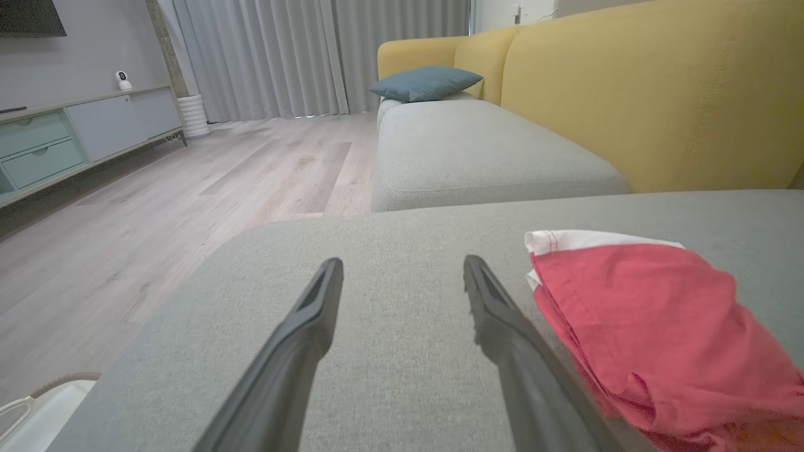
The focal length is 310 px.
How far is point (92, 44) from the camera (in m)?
2.074
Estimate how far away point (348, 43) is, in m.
3.246
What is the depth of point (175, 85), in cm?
272.0
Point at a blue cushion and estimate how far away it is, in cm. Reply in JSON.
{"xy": [428, 81], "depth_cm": 160.5}
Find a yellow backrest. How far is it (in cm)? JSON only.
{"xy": [627, 93], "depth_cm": 68.7}
